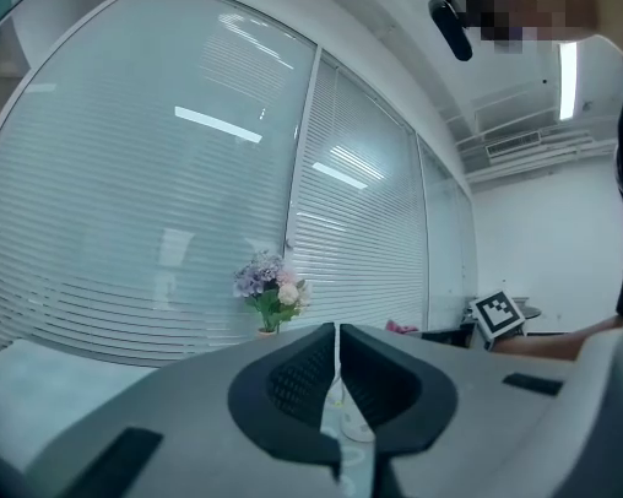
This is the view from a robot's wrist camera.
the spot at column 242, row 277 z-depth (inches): 17
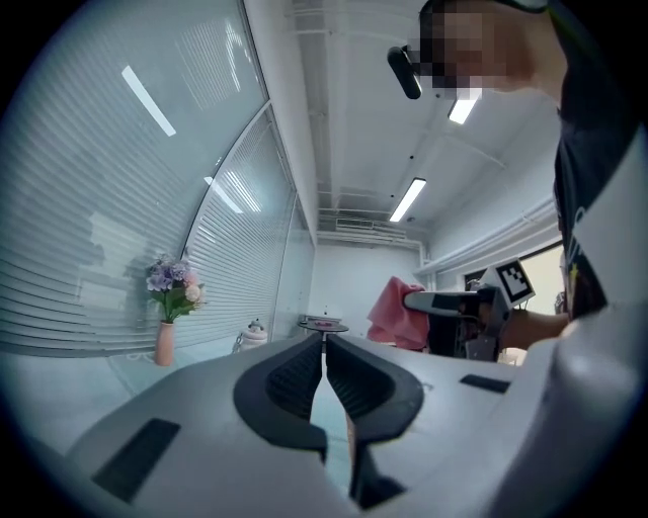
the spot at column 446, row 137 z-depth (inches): 58
